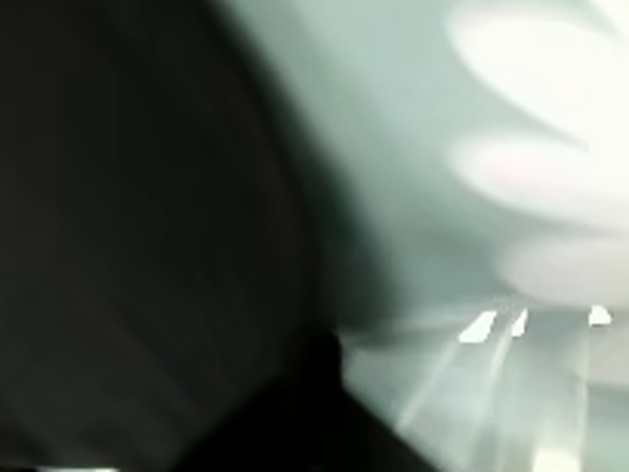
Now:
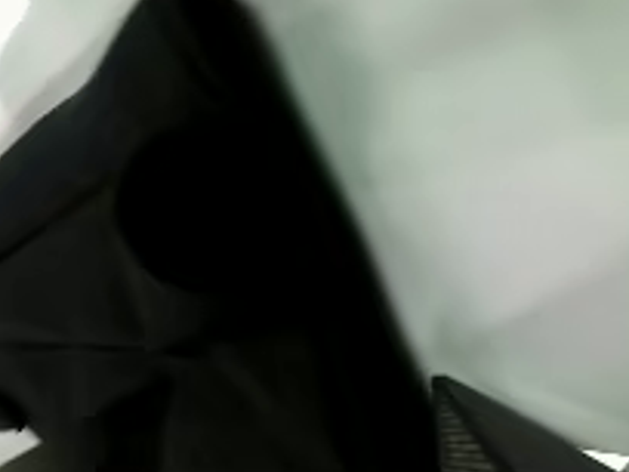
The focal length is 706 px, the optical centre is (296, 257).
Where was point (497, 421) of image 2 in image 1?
on the gripper
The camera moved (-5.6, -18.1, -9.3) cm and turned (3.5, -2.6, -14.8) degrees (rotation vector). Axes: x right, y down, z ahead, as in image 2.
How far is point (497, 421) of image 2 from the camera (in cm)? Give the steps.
Same point in image 1: it moves with the camera, so can't triangulate
Depth by eye ≈ 16.0 cm
